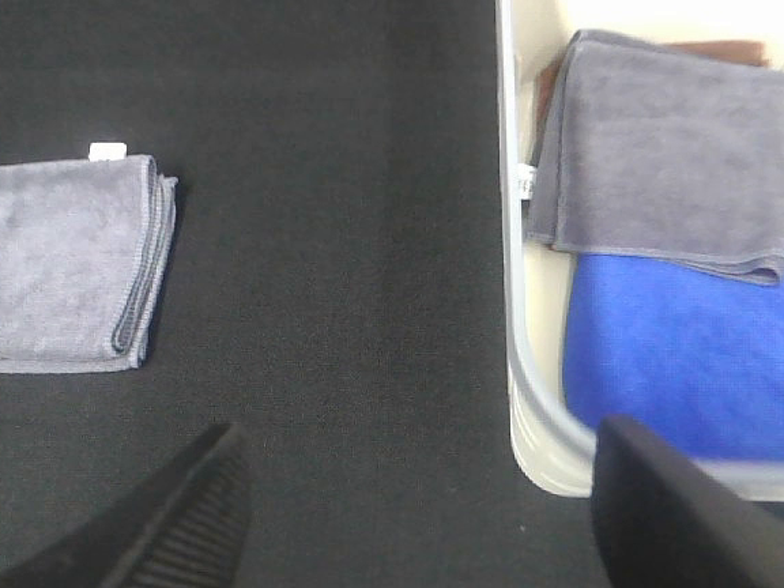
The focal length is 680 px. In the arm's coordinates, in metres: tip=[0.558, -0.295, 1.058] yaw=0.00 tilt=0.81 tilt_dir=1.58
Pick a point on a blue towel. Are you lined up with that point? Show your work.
Blue towel: pixel (708, 350)
Where the gripper would land if it went straight down: (405, 573)
Offset right in the picture ≈ 0.186 m
Offset up in the picture ≈ 0.124 m
Picture right, in the arm's axes = (cos(yaw), sin(yaw)) = (cos(0.00), sin(0.00)) = (1.000, 0.000)
Picture up, in the arm's axes = (-sin(yaw), cos(yaw)) = (0.000, 1.000)
Move = offset right · picture right + offset up · picture up = 0.186 · (1.000, 0.000) + 0.124 · (0.000, 1.000) = (0.186, 0.124) m
New position = tip + move = (0.558, -0.295) + (0.186, 0.124) = (0.744, -0.171) m
Distance to move = √(0.186² + 0.124²) = 0.224 m
Lined up (within 0.02 m)? 0.224 ≥ 0.02, so no
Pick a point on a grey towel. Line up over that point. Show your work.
Grey towel: pixel (667, 151)
Where the gripper would land if it went straight down: (405, 573)
Offset right in the picture ≈ 0.184 m
Offset up in the picture ≈ 0.271 m
Picture right, in the arm's axes = (cos(yaw), sin(yaw)) = (cos(0.00), sin(0.00)) = (1.000, 0.000)
Picture up, in the arm's axes = (-sin(yaw), cos(yaw)) = (0.000, 1.000)
Move = offset right · picture right + offset up · picture up = 0.184 · (1.000, 0.000) + 0.271 · (0.000, 1.000) = (0.184, 0.271) m
New position = tip + move = (0.558, -0.295) + (0.184, 0.271) = (0.742, -0.024) m
Distance to move = √(0.184² + 0.271²) = 0.328 m
Already lined up (within 0.02 m)? 0.328 ≥ 0.02, so no
